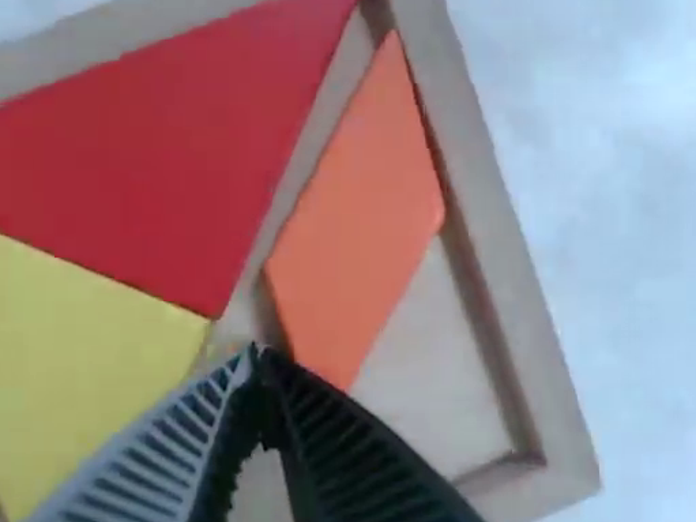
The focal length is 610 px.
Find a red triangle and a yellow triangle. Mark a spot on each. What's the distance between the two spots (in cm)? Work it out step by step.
Red triangle: at (135, 168), depth ~ 10.5 cm
Yellow triangle: at (46, 353), depth ~ 10.6 cm
Gap in the image plane ~ 3.5 cm
Depth gap = 10.6 - 10.5 = 0.1 cm
Distance = sqrt(gap in the image plane**2 + depth gap**2) = sqrt(3.5**2 + 0.1**2) = 3.5 cm
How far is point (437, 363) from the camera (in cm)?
11.9
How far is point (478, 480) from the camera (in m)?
0.12
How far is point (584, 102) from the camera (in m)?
0.12
